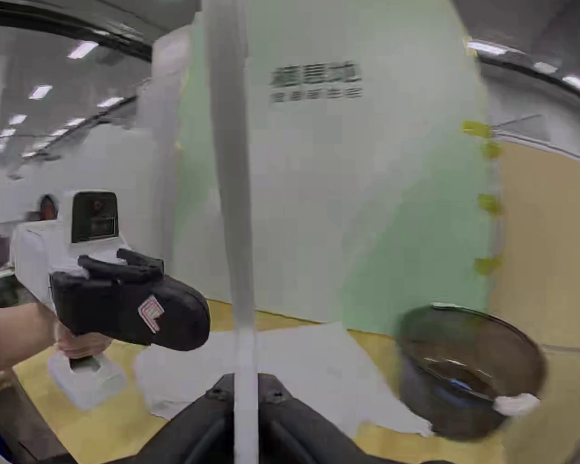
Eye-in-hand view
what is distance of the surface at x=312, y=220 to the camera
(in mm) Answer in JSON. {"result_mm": 822}
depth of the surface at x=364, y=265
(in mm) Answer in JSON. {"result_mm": 769}
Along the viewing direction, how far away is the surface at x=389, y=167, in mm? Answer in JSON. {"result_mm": 746}
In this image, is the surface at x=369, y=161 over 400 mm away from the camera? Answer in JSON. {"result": true}
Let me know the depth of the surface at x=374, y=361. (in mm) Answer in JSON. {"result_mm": 612}
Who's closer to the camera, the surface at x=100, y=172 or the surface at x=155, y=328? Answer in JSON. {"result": "surface at x=155, y=328"}
